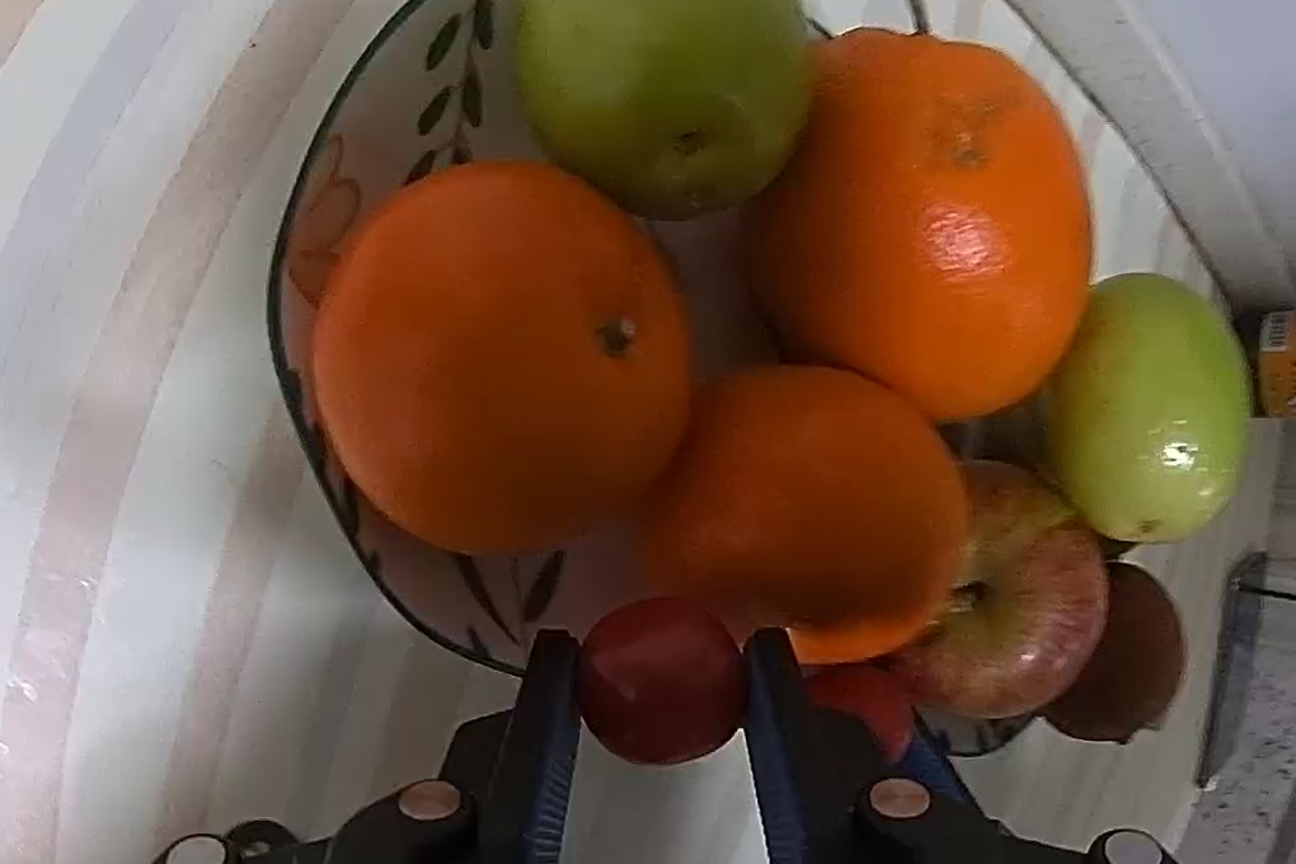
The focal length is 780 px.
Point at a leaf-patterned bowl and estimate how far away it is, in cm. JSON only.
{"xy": [344, 193], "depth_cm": 11.8}
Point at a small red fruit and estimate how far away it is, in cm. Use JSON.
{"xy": [661, 696], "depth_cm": 10.5}
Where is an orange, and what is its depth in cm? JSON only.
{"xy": [802, 510], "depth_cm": 12.3}
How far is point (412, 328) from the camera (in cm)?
9.6
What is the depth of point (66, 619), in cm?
11.6
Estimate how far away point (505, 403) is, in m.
0.100
